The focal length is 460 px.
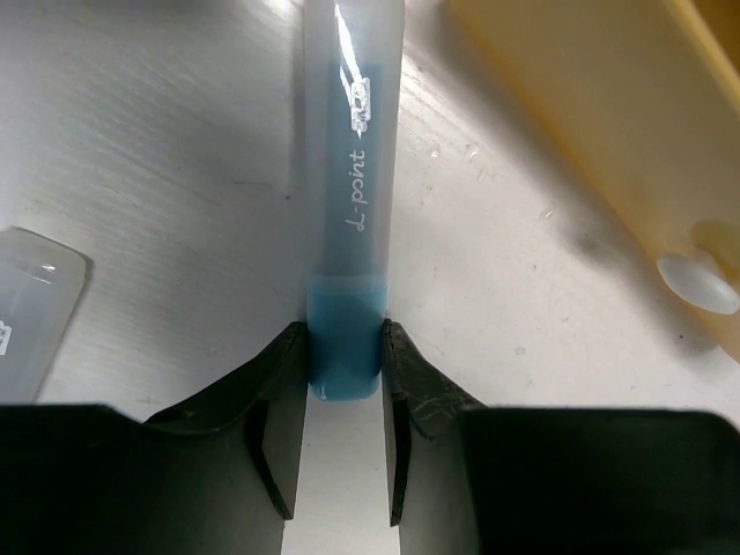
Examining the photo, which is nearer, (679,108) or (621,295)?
(679,108)

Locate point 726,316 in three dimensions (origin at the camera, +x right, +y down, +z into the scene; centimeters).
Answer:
(11.6, 1.1, 14.2)

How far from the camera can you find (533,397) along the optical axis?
0.184 metres

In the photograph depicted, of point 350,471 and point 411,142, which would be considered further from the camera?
point 350,471

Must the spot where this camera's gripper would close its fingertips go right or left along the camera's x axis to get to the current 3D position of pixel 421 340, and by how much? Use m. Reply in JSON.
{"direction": "right", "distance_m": 0.027}

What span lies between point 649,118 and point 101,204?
0.432 feet

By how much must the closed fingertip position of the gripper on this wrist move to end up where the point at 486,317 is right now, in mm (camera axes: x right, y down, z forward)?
(50, -4, 13)

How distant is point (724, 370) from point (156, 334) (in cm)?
23.0

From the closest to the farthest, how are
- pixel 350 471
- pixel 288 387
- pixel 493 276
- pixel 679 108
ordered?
pixel 679 108, pixel 288 387, pixel 493 276, pixel 350 471

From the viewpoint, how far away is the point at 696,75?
0.063 m

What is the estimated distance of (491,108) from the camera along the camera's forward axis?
0.130 metres

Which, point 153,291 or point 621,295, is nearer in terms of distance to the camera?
point 153,291

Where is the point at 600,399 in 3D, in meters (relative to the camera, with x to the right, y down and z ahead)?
(0.101, 0.050, 0.191)

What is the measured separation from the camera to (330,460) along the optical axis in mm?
181

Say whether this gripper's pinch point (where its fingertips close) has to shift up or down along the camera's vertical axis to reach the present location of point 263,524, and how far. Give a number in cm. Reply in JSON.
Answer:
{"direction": "down", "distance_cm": 2.6}

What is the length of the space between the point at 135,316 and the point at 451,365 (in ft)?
0.360

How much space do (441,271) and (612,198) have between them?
2.19 inches

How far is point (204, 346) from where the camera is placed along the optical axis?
0.149 metres

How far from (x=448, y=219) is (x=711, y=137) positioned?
77 millimetres

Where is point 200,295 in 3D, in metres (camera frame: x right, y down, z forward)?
(-0.050, 0.004, 0.141)

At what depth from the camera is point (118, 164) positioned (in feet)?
0.395

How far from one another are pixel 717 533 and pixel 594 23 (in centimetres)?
7.2

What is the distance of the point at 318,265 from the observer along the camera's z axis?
0.131m

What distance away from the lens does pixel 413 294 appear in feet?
0.502

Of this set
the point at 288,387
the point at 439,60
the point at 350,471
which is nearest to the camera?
the point at 288,387

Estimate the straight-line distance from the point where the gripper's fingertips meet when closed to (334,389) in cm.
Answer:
1.8

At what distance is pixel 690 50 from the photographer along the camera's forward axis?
0.060m
